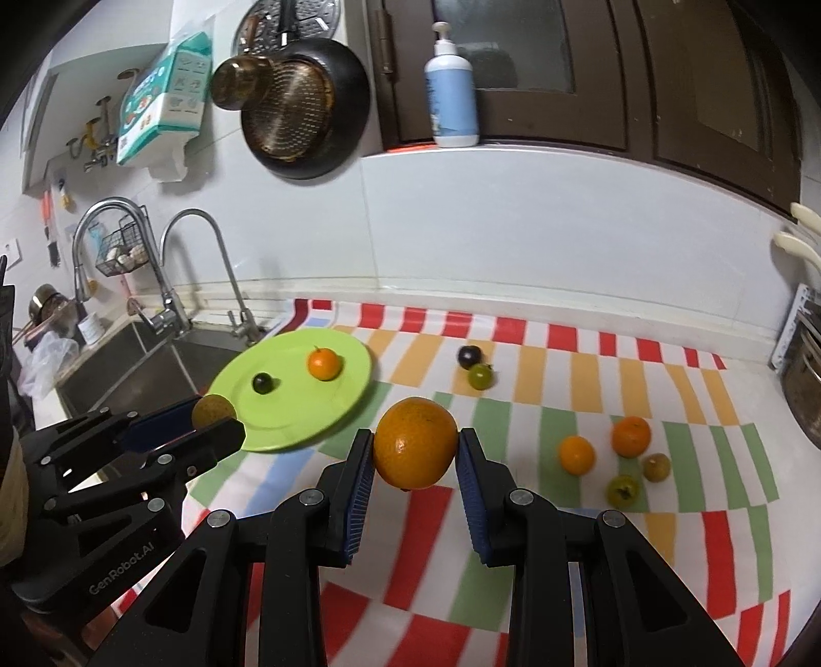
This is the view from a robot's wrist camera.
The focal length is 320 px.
**Question:** If a pointer moved straight across the picture from left to right, would it pass the dark fruit at [468, 356] before the green fruit at [622, 490]?
[A] no
[B] yes
**Answer:** [B]

**Question:** After releasing the large orange at [414, 449], which way in the camera image should the wrist move to get to the green fruit at [622, 490], right or left?
[A] left
[B] right
**Answer:** [B]

**Question:** With depth measured from the camera, does `depth(the green fruit at [622, 490]) < depth(the large orange at [414, 449])` hold?
[A] yes
[B] no
**Answer:** [B]

**Question:** If this scene were split into depth-ordered layers for compositing, would the layer for the green fruit at [622, 490] sit above the layer for the large orange at [414, 449]?
[A] yes
[B] no
**Answer:** [B]

